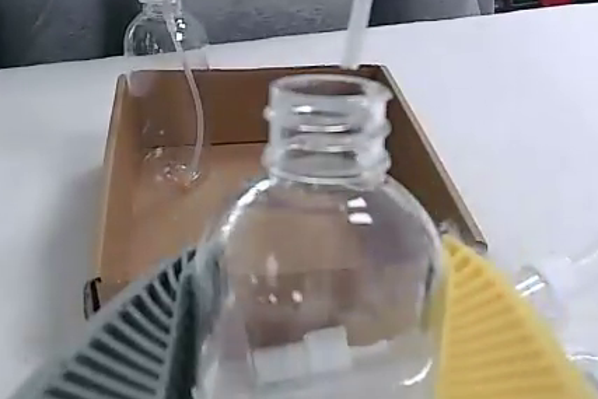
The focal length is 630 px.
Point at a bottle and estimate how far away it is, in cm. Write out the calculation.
Pixel: (165, 34)
Edges: (125, 46), (207, 43)
Size in pixels = sqrt((207 - 125)^2 + (46 - 43)^2) = 82 px
Real size ≈ 4.5 cm
Depth = focal length * real size / size in pixels = 630 * 4.5 / 82 = 34.6 cm
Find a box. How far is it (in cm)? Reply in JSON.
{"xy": [153, 219], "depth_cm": 35.2}
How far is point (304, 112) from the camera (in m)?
0.136
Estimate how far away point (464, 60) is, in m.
0.526
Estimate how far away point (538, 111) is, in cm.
45.8
